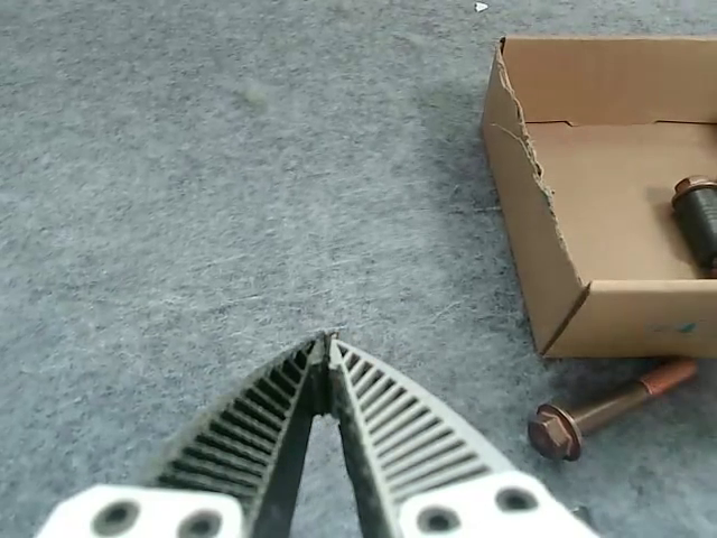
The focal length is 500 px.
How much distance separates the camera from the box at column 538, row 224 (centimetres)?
Somewhere near 20.0 cm.

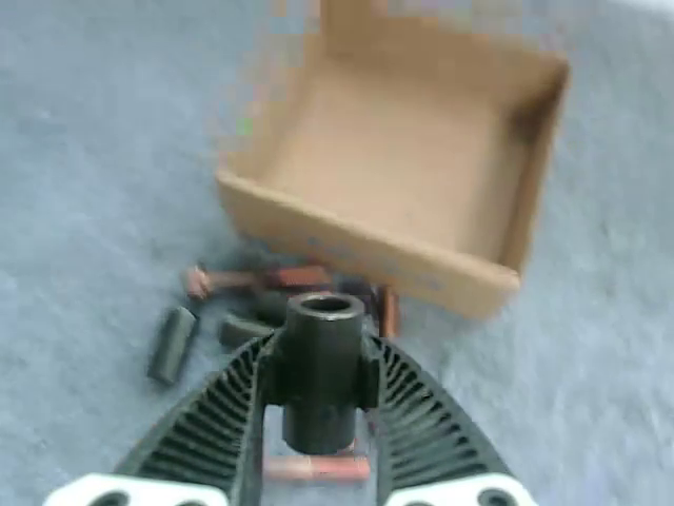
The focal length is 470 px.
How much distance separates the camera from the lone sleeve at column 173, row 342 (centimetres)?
Somewhere near 23.0 cm.

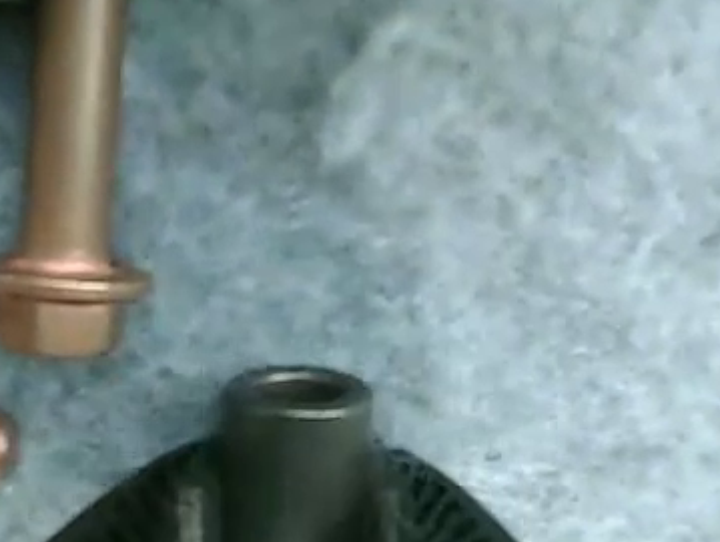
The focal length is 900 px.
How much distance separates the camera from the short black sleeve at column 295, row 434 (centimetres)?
Somewhere near 10.2 cm.

